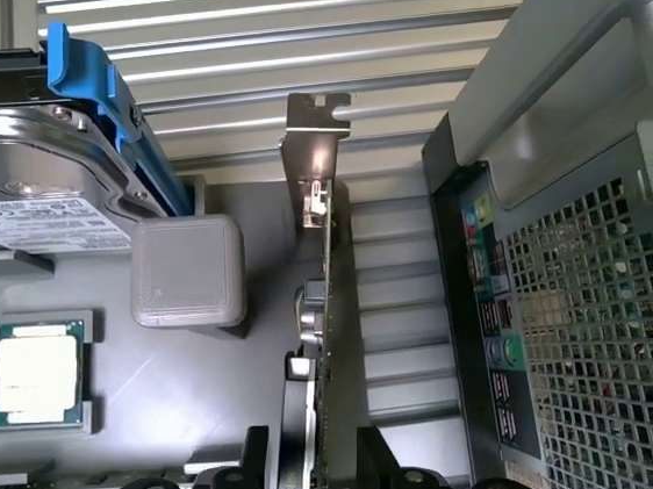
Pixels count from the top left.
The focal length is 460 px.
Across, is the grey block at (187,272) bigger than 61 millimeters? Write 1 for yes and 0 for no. 0
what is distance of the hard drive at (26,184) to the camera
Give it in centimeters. 14.7 centimeters.
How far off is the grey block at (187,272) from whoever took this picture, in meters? Around 0.113 meters.
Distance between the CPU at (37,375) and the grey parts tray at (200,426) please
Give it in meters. Best guess: 0.087 meters.
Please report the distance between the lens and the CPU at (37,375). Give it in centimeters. Somewhere near 23.3 centimeters.
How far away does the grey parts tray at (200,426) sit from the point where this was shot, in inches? Its depth is about 9.5 inches.
